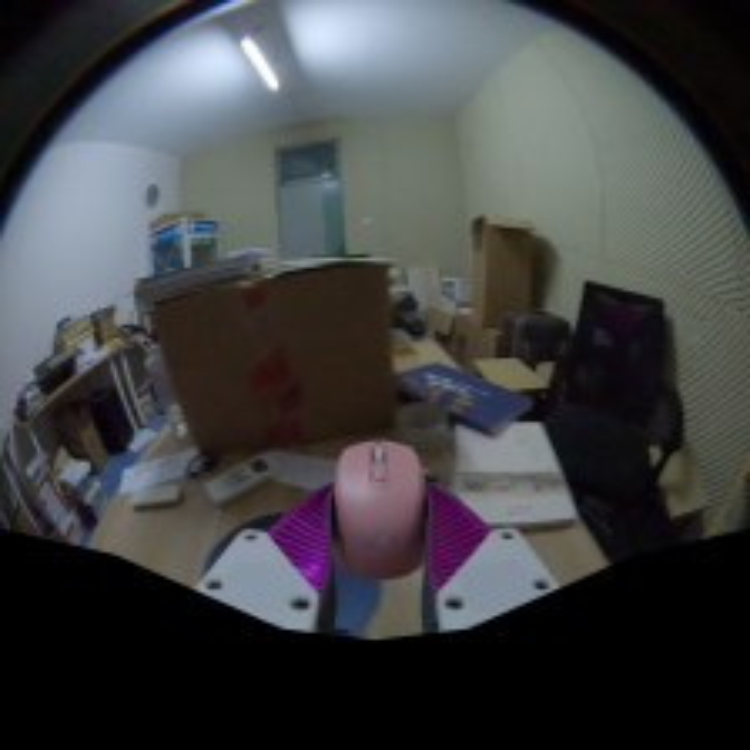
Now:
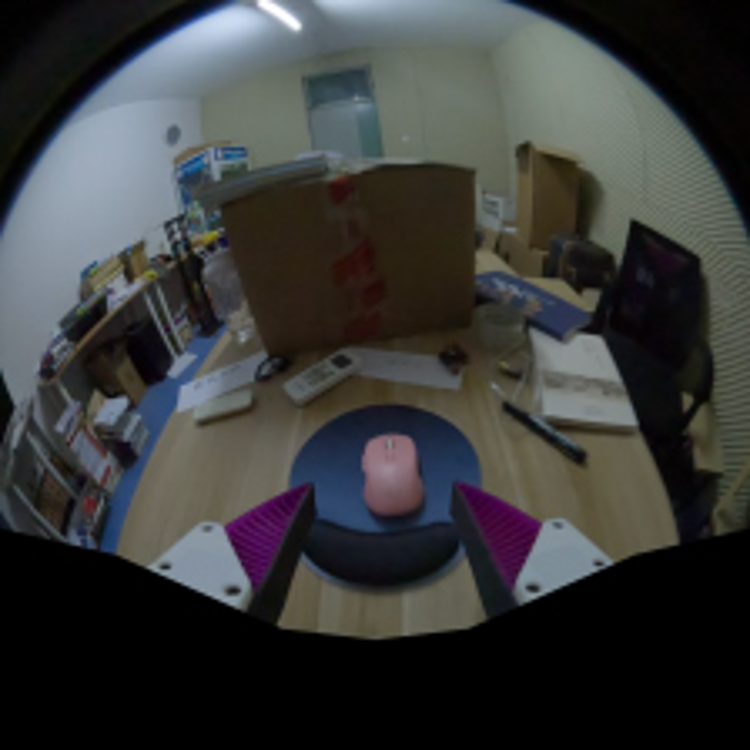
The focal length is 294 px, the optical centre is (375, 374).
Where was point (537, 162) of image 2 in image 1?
[490, 237]
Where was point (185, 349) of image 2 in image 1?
[147, 425]
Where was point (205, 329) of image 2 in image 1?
hidden
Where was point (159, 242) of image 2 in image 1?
[128, 310]
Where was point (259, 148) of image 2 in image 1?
[230, 225]
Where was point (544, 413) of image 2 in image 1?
hidden
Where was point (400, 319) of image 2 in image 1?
[319, 424]
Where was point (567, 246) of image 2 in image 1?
[520, 322]
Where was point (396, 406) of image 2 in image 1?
hidden
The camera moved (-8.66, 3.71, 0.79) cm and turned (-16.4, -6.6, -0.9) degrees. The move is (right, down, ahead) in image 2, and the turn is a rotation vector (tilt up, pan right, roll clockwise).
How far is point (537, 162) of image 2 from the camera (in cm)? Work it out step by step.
In image 1: (490, 237)
Lens distortion: too large to triangulate
Depth ≈ 129.0 cm
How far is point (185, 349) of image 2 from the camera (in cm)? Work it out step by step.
In image 1: (147, 425)
Lens distortion: too large to triangulate
Depth ≈ 215.2 cm
